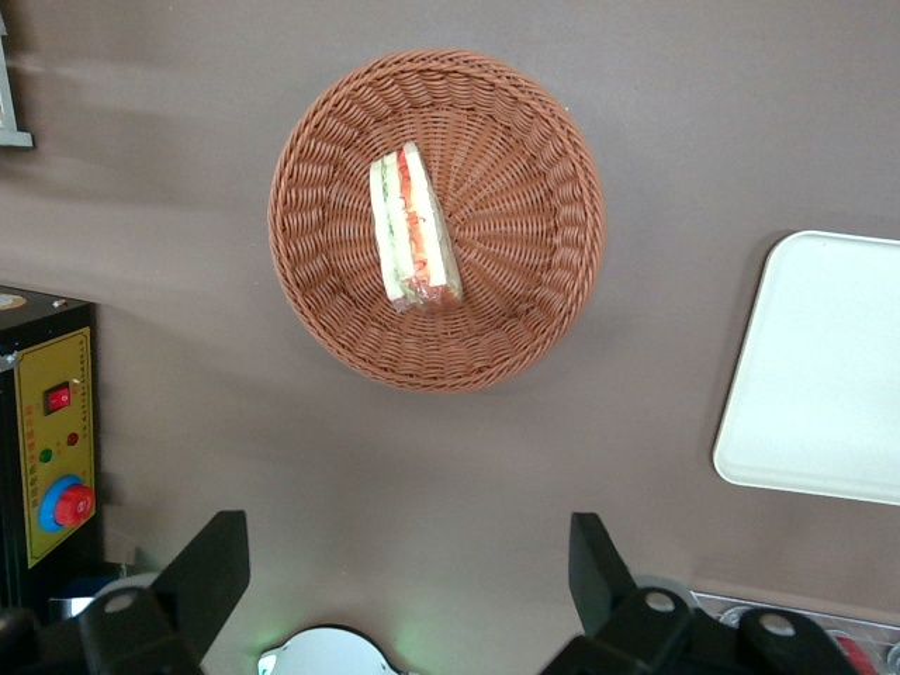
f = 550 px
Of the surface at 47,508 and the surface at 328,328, the surface at 328,328 is lower.
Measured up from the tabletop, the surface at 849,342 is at 0.0 inches.
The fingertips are 15.5 inches off the tabletop.
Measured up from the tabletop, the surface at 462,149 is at 0.7 inches.
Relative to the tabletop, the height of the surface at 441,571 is 0.0 inches.
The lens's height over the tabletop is 21.0 inches.
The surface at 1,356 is 4.9 inches above the tabletop.
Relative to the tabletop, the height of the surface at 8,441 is 4.9 inches.
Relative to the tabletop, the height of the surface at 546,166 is 0.8 inches.
